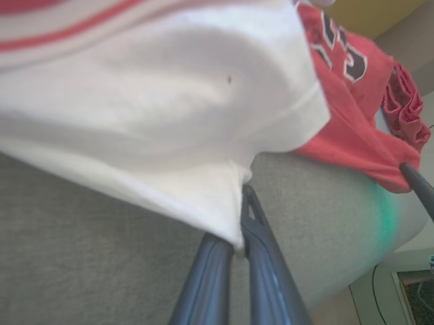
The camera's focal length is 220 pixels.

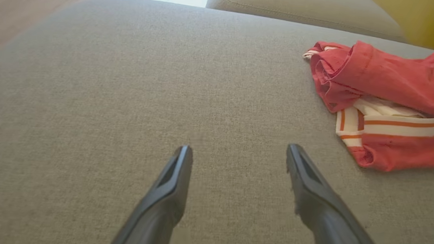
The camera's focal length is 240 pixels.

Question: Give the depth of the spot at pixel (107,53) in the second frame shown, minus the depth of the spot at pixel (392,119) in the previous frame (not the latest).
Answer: -7.6 cm

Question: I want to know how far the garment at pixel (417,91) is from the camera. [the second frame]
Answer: approximately 20.5 cm

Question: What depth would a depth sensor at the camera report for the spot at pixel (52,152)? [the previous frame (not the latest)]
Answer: approximately 7.5 cm

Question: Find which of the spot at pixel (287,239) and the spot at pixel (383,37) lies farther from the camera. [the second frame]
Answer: the spot at pixel (383,37)

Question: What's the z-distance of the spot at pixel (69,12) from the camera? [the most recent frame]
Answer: approximately 36.5 cm

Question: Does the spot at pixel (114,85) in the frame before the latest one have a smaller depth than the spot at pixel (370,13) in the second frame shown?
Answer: yes

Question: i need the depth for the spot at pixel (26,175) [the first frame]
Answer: approximately 7.8 cm

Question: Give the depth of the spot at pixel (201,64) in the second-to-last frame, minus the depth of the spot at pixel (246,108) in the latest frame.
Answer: -14.8 cm

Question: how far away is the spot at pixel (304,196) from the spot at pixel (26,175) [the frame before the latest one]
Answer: approximately 15.9 cm

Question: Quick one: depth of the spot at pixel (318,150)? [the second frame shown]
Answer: approximately 20.3 cm

